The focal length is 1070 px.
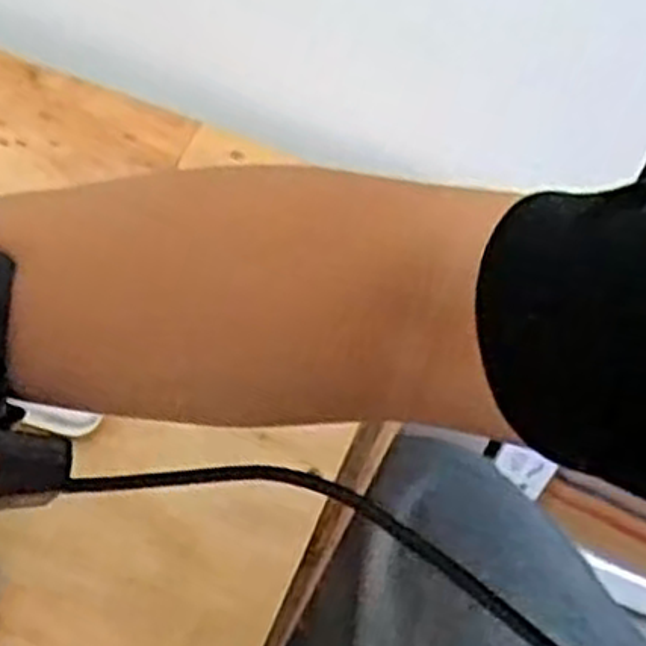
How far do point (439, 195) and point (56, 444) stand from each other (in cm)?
13.9

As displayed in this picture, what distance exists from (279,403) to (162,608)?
0.540 ft

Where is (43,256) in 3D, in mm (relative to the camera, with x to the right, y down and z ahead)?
(-82, -19, 306)

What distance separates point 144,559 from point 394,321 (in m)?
0.212

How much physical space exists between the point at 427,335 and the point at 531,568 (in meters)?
0.345

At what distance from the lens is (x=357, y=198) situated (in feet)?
1.063

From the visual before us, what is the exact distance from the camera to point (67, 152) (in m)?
0.614

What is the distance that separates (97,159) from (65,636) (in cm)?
28.4

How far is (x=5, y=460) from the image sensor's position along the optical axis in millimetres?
316

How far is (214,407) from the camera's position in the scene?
0.339 meters

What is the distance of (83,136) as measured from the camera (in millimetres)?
619

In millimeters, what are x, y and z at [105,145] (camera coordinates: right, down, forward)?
(-127, -102, 615)

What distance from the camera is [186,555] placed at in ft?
1.554

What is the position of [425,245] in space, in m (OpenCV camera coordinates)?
(0.029, -0.022, 0.318)

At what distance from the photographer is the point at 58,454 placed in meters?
0.323

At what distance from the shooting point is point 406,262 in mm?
314

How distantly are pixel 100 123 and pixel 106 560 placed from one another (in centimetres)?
27.5

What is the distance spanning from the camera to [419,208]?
12.86 inches
